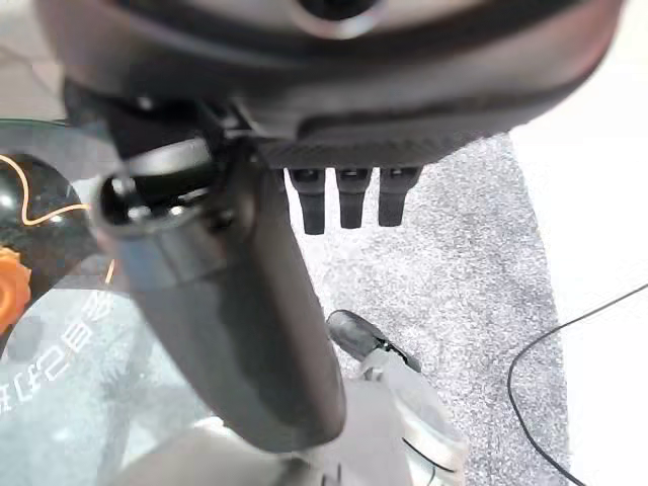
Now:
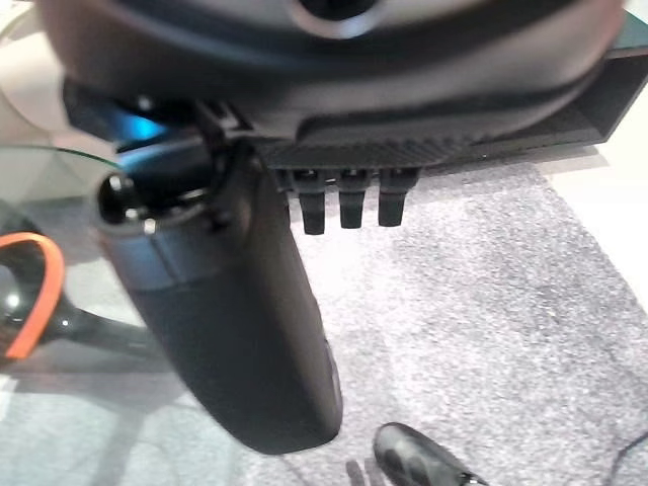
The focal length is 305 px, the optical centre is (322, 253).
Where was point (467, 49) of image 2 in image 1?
on the gripper
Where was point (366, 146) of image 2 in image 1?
on the gripper
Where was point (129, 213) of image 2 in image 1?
on the gripper
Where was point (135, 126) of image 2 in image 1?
moved
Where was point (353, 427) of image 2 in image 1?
hidden
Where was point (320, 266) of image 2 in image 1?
hidden
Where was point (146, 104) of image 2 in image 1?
on the gripper
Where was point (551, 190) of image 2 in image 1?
hidden
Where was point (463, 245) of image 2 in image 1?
hidden
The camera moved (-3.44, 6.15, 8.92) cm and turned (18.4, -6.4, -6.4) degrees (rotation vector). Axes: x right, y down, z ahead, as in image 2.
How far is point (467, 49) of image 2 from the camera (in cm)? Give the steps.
Same point in image 1: it moves with the camera, so can't triangulate
Estimated depth ≈ 4.4 cm
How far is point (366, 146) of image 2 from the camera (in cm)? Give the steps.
Same point in image 1: it moves with the camera, so can't triangulate
Estimated depth ≈ 6.6 cm
